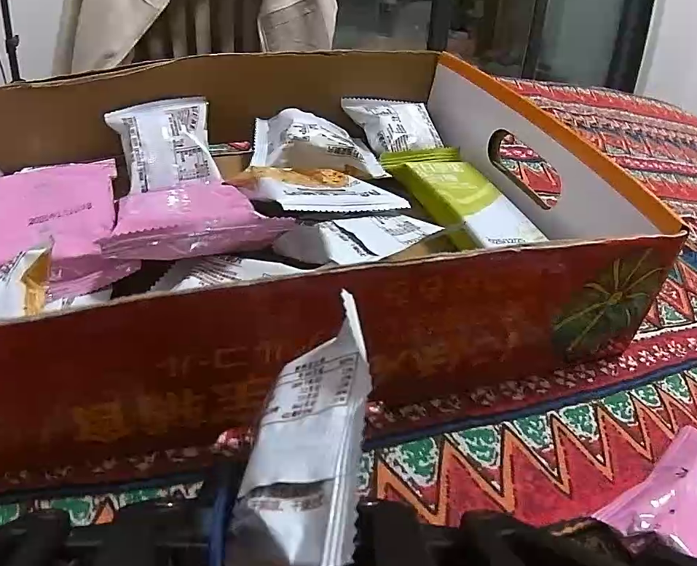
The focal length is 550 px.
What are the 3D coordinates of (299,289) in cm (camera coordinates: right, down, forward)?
(-1.2, 0.2, 13.7)

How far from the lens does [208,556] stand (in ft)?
0.29

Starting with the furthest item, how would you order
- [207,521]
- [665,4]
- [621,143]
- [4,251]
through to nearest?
[665,4] > [621,143] > [4,251] > [207,521]

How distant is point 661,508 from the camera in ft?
0.49

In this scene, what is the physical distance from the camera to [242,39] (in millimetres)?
1053

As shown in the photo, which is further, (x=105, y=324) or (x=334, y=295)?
(x=334, y=295)

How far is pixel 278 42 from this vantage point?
105.6 centimetres

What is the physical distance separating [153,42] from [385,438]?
1.06m

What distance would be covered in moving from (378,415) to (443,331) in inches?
1.66

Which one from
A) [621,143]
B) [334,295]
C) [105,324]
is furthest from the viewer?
[621,143]

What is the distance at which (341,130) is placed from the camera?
0.34 metres

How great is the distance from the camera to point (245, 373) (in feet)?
0.50

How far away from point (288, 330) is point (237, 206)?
0.329ft

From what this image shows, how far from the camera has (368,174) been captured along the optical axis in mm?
306

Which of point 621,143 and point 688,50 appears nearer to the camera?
point 621,143

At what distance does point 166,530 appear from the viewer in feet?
0.29

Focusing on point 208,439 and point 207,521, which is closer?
point 207,521

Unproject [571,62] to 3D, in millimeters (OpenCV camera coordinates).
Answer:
(1068, -1044, 2266)

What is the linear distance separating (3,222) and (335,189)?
153mm

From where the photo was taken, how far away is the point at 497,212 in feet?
0.89

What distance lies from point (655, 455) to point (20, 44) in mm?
1683

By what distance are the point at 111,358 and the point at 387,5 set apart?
8.927 ft

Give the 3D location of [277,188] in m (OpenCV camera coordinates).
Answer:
(-0.030, -0.042, 0.238)
